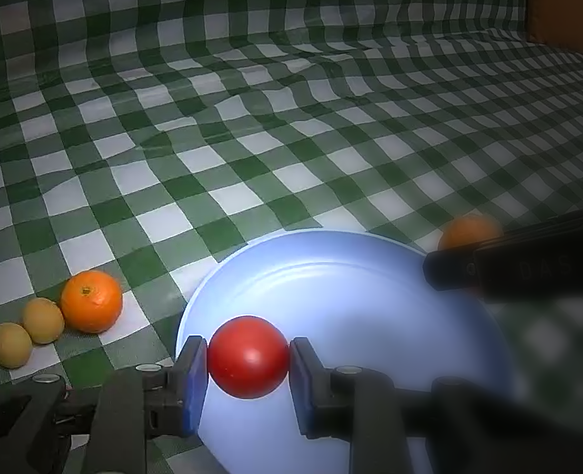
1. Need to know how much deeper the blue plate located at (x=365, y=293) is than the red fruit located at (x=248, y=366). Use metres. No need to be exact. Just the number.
0.17
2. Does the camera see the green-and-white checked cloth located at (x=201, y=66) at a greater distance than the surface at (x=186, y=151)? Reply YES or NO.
YES
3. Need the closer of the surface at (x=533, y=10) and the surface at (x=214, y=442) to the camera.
surface at (x=214, y=442)
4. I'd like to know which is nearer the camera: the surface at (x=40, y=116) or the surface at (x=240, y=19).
surface at (x=40, y=116)
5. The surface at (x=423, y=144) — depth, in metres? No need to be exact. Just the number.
0.47
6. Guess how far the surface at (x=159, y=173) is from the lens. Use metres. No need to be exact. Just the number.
0.37
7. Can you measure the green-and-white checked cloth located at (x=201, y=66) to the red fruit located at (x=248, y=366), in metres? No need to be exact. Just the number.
0.45
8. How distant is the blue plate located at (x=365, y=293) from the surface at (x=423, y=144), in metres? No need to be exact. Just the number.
0.23
